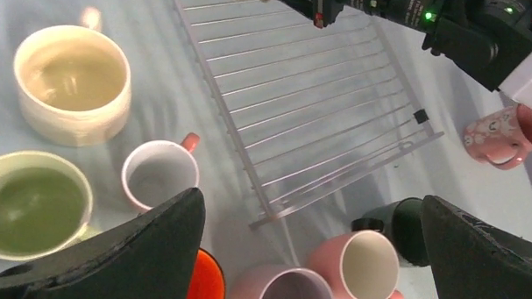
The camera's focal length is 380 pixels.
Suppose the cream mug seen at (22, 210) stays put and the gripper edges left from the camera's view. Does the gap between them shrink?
Yes.
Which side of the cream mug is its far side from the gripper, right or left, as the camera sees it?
Left.
